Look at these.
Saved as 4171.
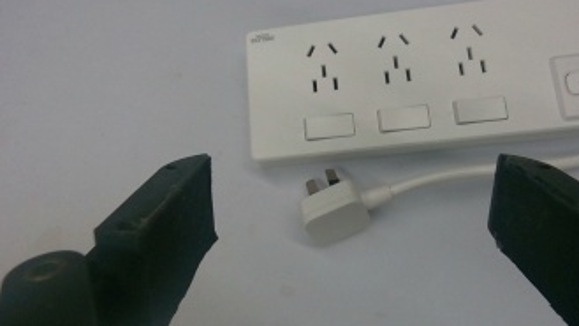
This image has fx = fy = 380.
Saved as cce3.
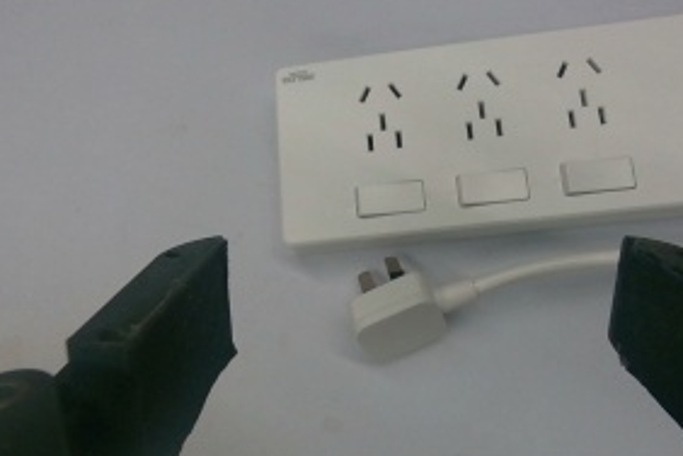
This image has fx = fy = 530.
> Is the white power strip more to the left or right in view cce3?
right
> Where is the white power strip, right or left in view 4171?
right
